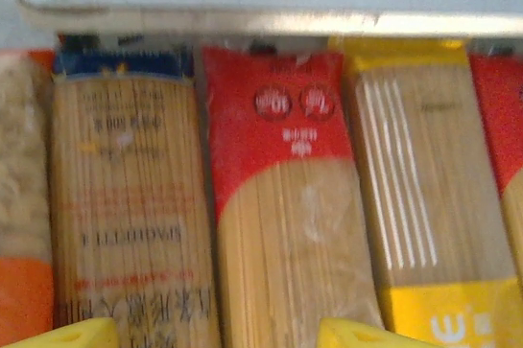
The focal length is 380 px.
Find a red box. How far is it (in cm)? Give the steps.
Location: (288, 234)
Endpoints: (217, 241), (365, 226)
Size in pixels = sqrt((365 - 217)**2 + (241 - 226)**2) = 149 px
True size ~ 7.8 cm
Distance from the camera = focal length * true size / size in pixels = 380 * 7.8 / 149 = 19.9 cm
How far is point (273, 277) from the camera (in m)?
0.181
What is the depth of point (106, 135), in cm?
18.6
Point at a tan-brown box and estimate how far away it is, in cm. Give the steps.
Location: (124, 243)
Endpoints: (52, 244), (210, 232)
Size in pixels = sqrt((210 - 52)**2 + (244 - 232)**2) = 158 px
True size ~ 7.5 cm
Distance from the camera = focal length * true size / size in pixels = 380 * 7.5 / 158 = 18.0 cm
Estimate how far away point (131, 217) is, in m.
0.177
